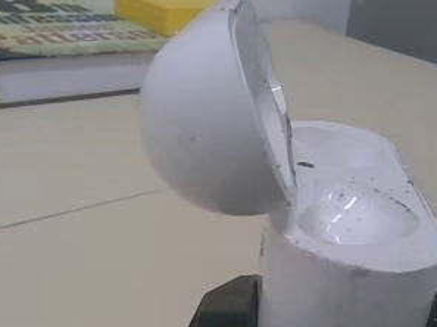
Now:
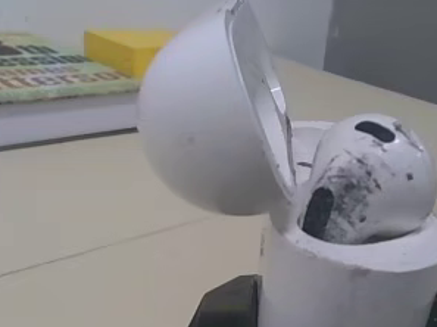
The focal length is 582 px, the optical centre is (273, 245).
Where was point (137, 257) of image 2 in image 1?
[183, 202]
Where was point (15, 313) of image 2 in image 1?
[76, 247]
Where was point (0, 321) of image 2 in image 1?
[64, 254]
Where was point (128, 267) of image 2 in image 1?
[176, 210]
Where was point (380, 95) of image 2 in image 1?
[403, 60]
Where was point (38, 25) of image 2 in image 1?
out of view
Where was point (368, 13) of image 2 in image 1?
out of view
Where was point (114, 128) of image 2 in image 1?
hidden
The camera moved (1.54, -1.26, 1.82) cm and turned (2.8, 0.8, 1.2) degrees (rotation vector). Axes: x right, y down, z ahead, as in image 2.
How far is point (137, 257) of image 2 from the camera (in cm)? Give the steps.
In image 1: (183, 202)
Lens distortion: small
Corrected for the turn = (183, 202) rotated by (-2.8, -0.8, -1.2) degrees = (174, 232)
Parallax in x = 174 - 137 = 37 px
Pixels from centre = 174 - 273 = -99 px
Depth = (focal length * move right - pixels from centre * move ahead) / parallax = (582 * 1.54 - (-99) * 1.82) / 37 = (896.28 - (-180.18)) / 37 = 1076.46 / 37 = 29.1 cm
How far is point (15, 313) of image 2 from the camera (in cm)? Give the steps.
In image 1: (76, 247)
Lens distortion: small
Corrected for the turn = (76, 247) rotated by (-2.8, -0.8, -1.2) degrees = (67, 280)
Parallax in x = 67 - 15 = 52 px
Pixels from centre = 67 - 273 = -206 px
Depth = (focal length * move right - pixels from centre * move ahead) / parallax = (582 * 1.54 - (-206) * 1.82) / 52 = (896.28 - (-374.92)) / 52 = 1271.2 / 52 = 24.4 cm
